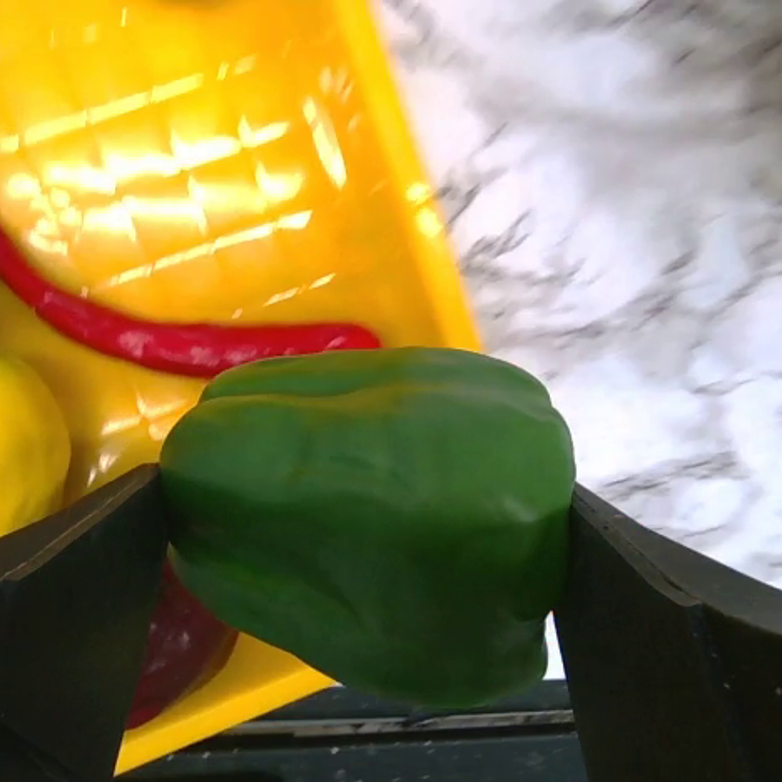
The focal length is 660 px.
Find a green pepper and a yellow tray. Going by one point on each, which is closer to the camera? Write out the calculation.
Green pepper: at (370, 500), depth: about 11.5 cm
Yellow tray: at (196, 159), depth: about 24.5 cm
Compare the depths: 11.5 < 24.5
Closer: green pepper
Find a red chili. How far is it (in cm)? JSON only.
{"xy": [187, 350], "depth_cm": 23.2}
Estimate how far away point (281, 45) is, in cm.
24.2
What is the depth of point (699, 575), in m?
0.087
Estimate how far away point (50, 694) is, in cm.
9.3
